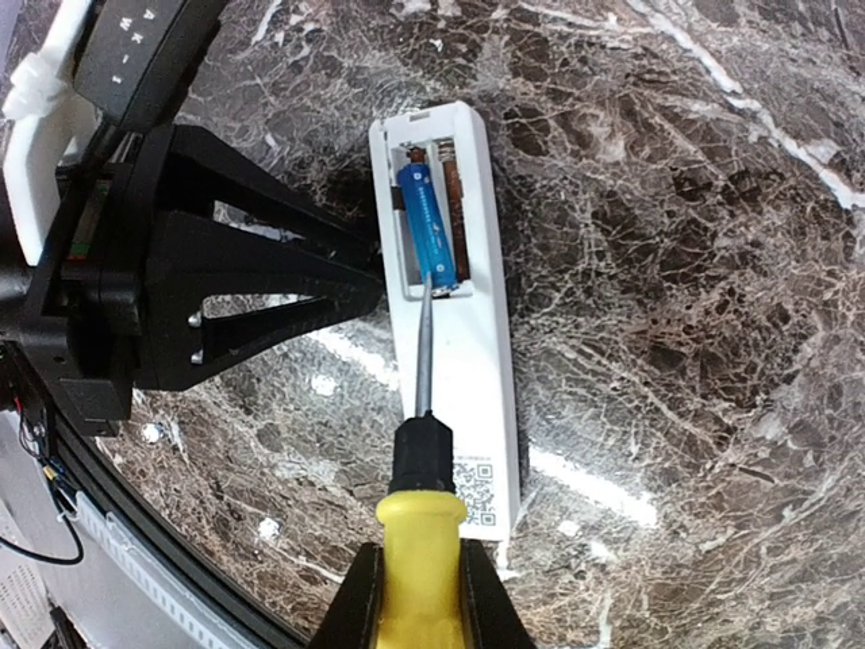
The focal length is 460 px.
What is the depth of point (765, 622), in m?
0.134
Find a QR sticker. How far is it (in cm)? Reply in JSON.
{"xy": [473, 472], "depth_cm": 15.0}
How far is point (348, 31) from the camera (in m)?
0.159
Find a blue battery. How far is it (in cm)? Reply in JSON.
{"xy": [415, 181], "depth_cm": 13.9}
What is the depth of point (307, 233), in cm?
15.0
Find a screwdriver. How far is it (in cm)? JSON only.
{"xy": [422, 513], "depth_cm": 8.2}
